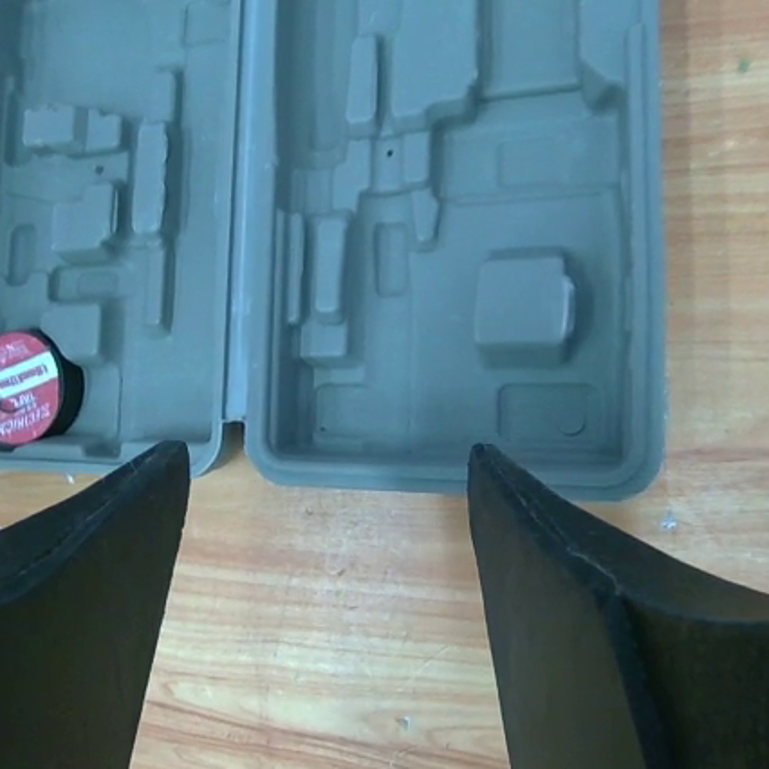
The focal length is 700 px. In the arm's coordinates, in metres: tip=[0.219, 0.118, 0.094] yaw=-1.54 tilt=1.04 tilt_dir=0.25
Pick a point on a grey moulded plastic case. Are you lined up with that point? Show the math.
Grey moulded plastic case: pixel (322, 195)
Where the gripper would land if lowered straight down: (398, 464)
Error right in the image ~ -0.028 m
Error up in the image ~ 0.087 m
Image right, in the arm's axes = (cos(yaw), sin(yaw)) = (cos(-1.54), sin(-1.54)) = (0.031, -1.000)
Image up, in the arm's axes = (-sin(yaw), cos(yaw)) = (1.000, 0.031)
Move = error right * image right + error up * image up = -0.028 * (0.031, -1.000) + 0.087 * (1.000, 0.031) = (0.086, 0.031) m
Goal = tip + move = (0.219, 0.118) + (0.086, 0.031) = (0.305, 0.149) m
Length of the move = sqrt(0.086**2 + 0.031**2) = 0.091 m
Lined up (within 0.02 m)? 0.091 >= 0.02, so no
